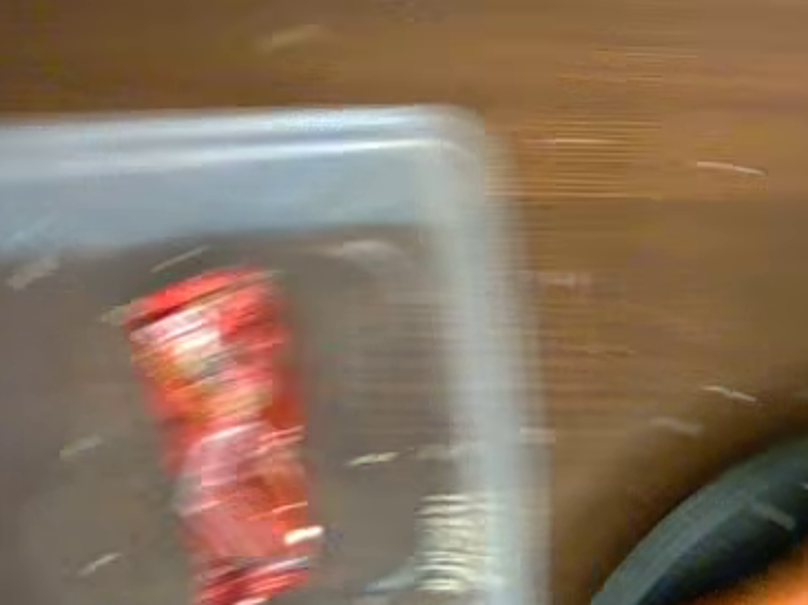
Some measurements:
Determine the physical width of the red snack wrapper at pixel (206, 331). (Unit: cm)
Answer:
5.9 centimeters
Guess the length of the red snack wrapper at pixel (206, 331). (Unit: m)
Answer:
0.131 meters
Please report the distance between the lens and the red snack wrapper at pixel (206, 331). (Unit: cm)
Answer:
28.5 centimeters
